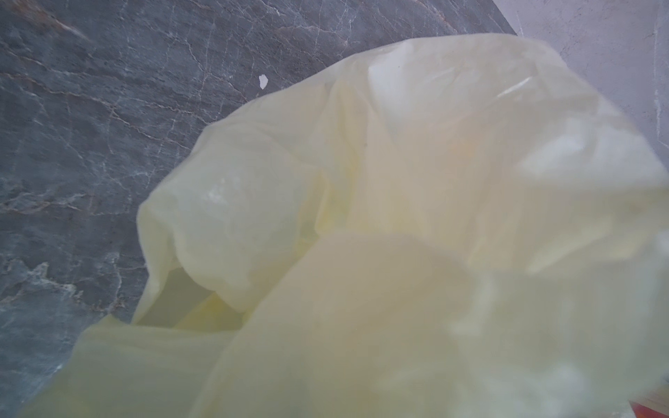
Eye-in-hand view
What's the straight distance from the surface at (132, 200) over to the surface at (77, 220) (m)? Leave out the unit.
0.023
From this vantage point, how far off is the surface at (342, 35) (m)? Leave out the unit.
0.205
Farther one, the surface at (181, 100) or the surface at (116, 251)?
surface at (181, 100)
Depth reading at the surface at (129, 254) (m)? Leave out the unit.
0.121
